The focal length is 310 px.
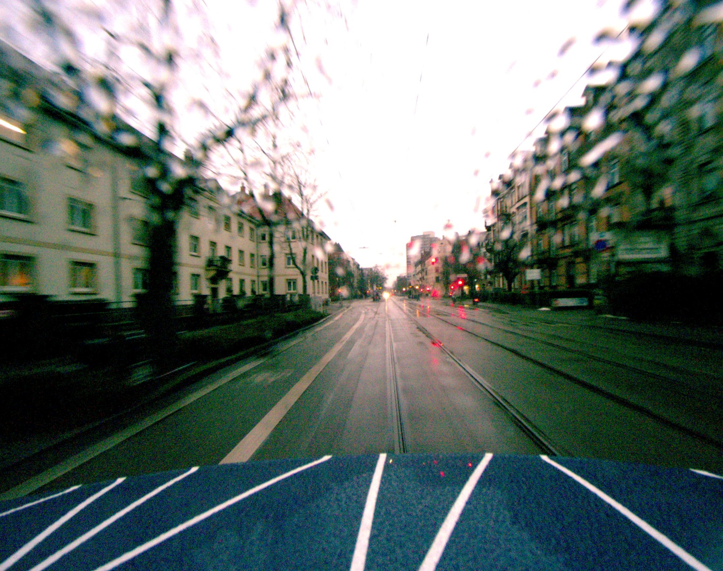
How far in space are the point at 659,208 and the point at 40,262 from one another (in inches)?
1289

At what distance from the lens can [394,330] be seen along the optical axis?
1382cm

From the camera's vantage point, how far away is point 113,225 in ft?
60.3

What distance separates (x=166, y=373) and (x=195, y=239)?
21.6 meters

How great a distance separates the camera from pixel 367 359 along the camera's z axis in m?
7.92

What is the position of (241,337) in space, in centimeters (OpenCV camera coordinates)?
(-355, 157, 964)

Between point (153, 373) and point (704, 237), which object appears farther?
point (704, 237)

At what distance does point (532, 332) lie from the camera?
11.8m

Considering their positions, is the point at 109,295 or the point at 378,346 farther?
the point at 109,295

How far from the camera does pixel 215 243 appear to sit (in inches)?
1132

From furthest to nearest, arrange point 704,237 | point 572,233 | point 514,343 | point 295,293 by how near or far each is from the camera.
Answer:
1. point 295,293
2. point 572,233
3. point 704,237
4. point 514,343

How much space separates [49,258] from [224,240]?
609 inches

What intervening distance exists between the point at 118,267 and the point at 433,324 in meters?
17.6

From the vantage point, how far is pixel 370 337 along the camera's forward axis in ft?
39.3

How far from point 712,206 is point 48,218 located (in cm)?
3219

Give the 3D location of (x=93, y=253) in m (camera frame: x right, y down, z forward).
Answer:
(-13.48, -1.57, 17.05)

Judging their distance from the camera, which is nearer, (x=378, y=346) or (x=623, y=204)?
(x=378, y=346)

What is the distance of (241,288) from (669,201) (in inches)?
1427

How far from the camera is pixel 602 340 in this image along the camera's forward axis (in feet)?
32.4

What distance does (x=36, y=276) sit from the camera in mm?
14473

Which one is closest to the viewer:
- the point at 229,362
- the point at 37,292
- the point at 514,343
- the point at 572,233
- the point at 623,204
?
the point at 229,362

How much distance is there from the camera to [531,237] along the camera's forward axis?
35.6 meters

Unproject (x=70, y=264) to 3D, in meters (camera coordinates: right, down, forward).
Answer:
(-13.57, -0.93, 15.87)
